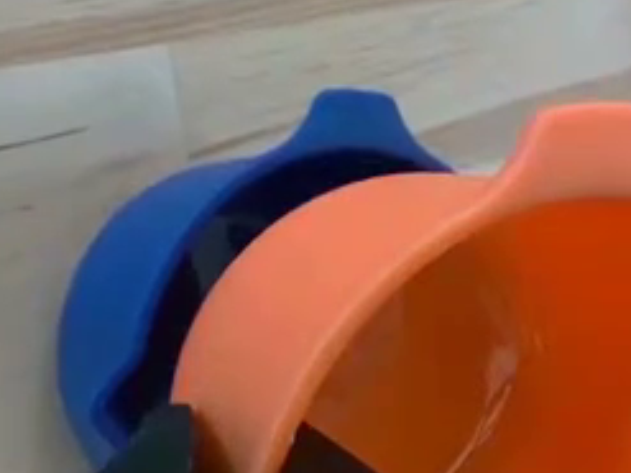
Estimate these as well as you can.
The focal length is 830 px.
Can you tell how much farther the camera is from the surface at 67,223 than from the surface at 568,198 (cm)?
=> 7.3 centimeters.
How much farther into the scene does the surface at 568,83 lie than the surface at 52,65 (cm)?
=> 8.9 centimeters.
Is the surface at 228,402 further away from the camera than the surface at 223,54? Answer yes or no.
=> No.
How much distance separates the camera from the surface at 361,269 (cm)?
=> 9.3 centimeters.
